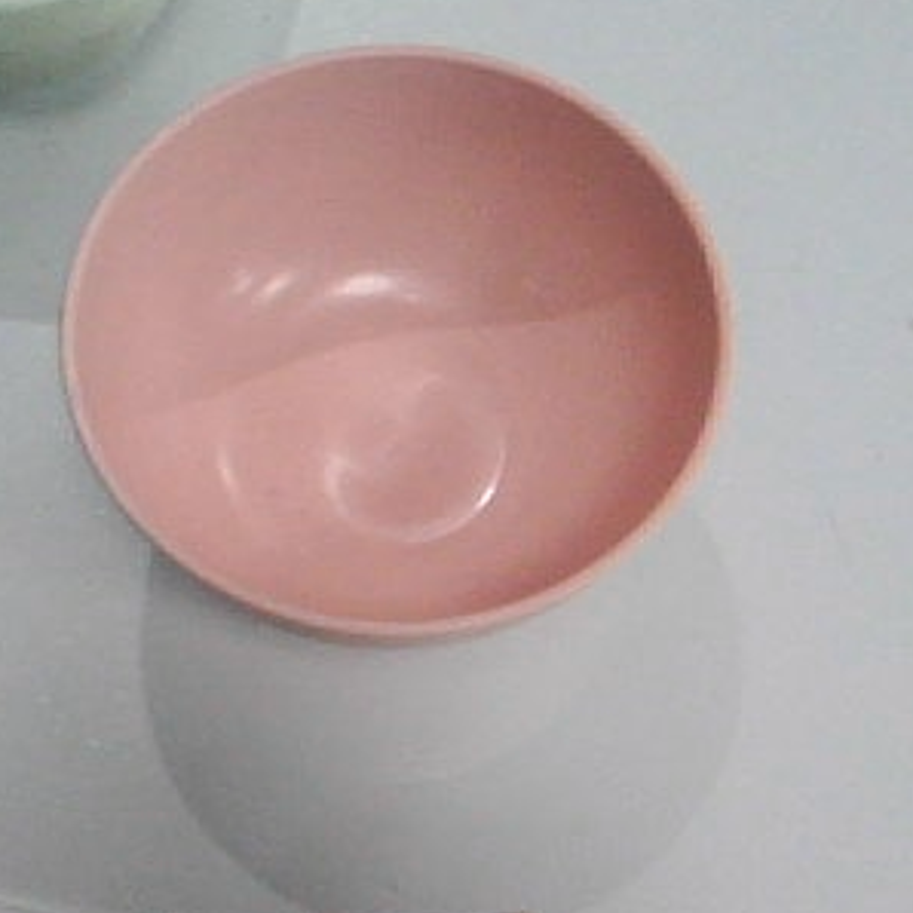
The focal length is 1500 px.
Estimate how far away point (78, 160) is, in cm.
38.9
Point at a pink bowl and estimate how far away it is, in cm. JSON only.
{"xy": [396, 304], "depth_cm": 36.1}
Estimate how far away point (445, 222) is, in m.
0.355
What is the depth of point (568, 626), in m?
0.344
